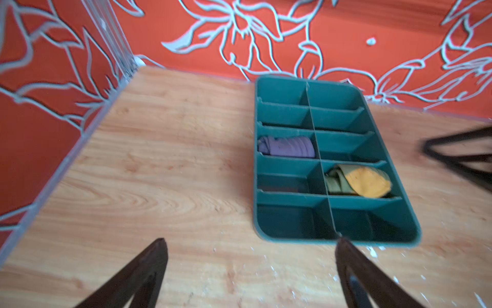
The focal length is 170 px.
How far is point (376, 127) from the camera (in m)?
0.332
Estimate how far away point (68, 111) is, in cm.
36.4
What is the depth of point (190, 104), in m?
0.428
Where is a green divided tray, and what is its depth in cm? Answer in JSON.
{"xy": [321, 110], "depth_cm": 36.9}
